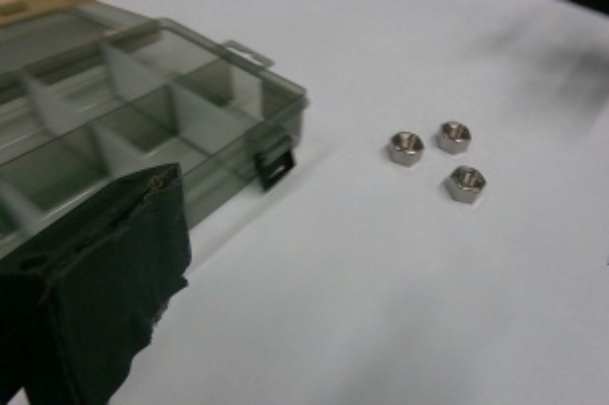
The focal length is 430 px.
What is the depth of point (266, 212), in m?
0.241
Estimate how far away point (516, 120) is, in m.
0.343
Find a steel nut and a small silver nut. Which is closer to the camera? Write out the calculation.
Steel nut: at (454, 134), depth ≈ 31.1 cm
Small silver nut: at (466, 182), depth ≈ 27.9 cm
Depths: 27.9 < 31.1
Answer: small silver nut
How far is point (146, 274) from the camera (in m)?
0.072
